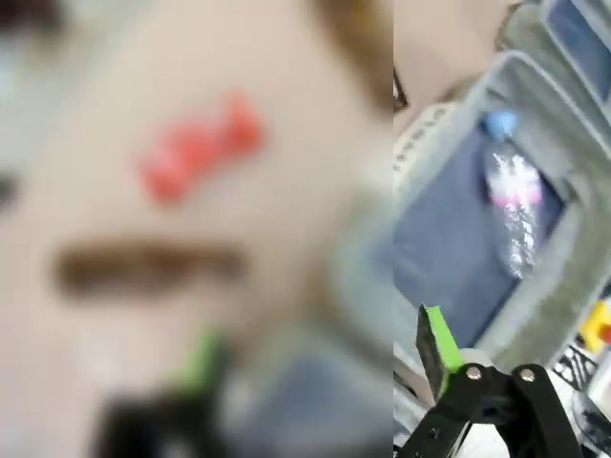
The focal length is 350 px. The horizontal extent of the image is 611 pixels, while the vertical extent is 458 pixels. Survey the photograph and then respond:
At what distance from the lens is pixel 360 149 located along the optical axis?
33.7cm

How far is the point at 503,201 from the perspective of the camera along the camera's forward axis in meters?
0.342

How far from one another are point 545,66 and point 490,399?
1.260 ft

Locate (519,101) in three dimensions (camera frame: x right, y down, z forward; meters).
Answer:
(0.229, -0.141, 0.301)

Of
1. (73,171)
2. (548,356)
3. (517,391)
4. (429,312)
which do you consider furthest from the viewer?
(73,171)

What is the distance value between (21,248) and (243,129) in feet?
0.993

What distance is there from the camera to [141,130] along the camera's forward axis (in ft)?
1.046

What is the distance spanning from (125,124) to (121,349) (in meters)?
0.241

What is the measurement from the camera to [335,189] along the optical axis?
336mm

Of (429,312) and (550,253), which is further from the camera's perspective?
(550,253)

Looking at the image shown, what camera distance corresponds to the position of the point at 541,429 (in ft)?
0.214

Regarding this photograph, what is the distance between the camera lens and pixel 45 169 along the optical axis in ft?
1.018

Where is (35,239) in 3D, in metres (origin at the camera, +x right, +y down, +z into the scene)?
(-0.310, 0.006, 0.313)

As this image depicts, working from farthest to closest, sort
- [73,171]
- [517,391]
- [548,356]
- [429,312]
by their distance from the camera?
[73,171]
[548,356]
[429,312]
[517,391]

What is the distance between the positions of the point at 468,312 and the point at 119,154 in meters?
0.407

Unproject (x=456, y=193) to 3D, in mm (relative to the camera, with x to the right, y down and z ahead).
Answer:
(158, -43, 338)

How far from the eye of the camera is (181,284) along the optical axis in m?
0.329

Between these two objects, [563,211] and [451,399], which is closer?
[451,399]

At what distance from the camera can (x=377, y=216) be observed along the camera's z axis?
256 mm

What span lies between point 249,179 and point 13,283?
324mm

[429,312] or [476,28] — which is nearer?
[429,312]

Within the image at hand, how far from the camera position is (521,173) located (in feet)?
1.122

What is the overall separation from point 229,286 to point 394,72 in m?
0.281
